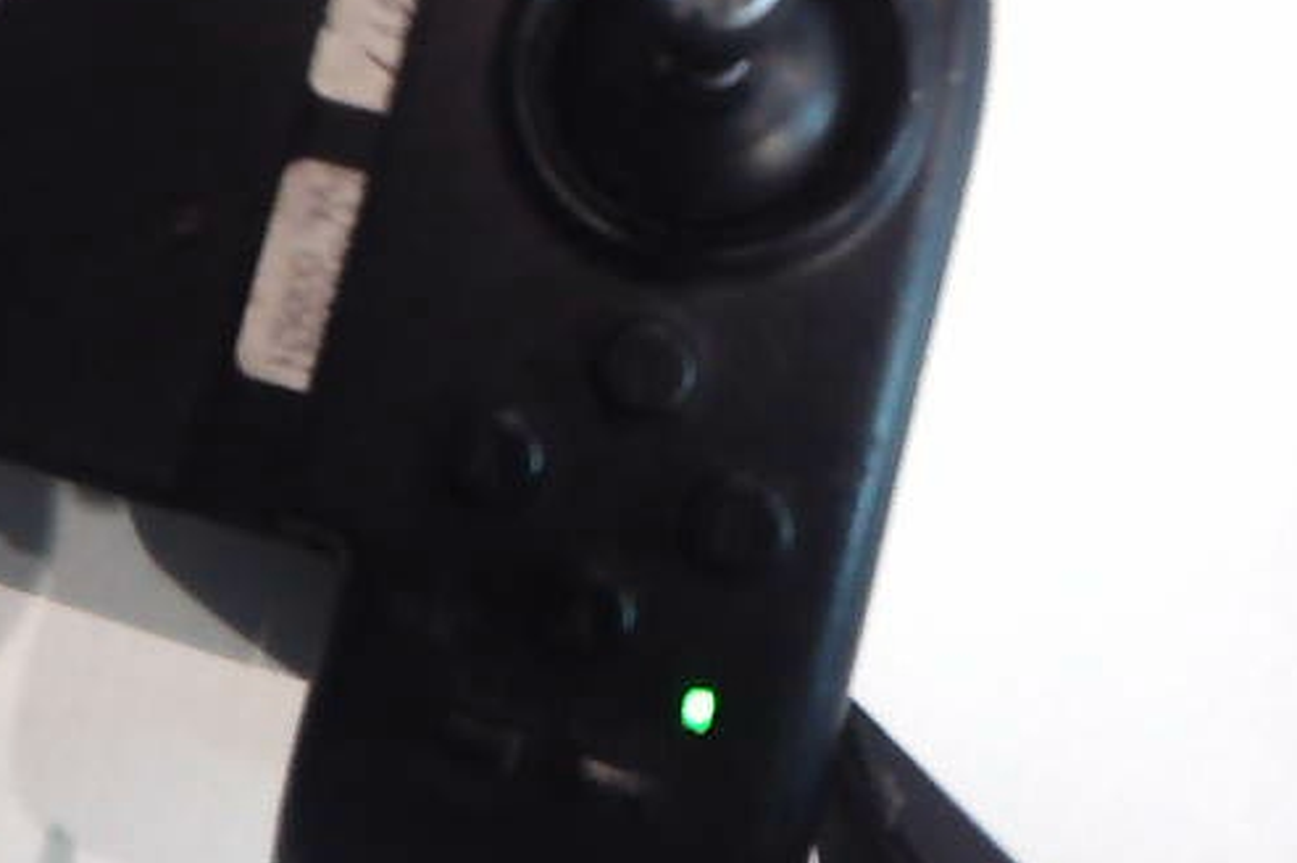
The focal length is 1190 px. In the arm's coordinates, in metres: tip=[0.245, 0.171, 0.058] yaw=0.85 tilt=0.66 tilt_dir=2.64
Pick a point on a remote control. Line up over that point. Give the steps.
Remote control: at (385, 124)
Spot straight below the gripper: (374, 738)
Gap right in the image ≈ -0.001 m
Gap up in the image ≈ 0.050 m
Image right, in the arm's axes = (cos(yaw), sin(yaw)) = (cos(0.85), sin(0.85)) = (0.660, 0.751)
Image up, in the arm's axes = (-sin(yaw), cos(yaw)) = (-0.751, 0.660)
Move = gap right × image right + gap up × image up = -0.001 × (0.660, 0.751) + 0.050 × (-0.751, 0.660) = (-0.038, 0.032) m
Goal = tip + move = (0.245, 0.171) + (-0.038, 0.032) = (0.207, 0.203) m
Length of the move = √((-0.038)² + 0.032²) = 0.050 m
Lined up to begin with (within 0.02 m)? 0.050 ≥ 0.02, so no
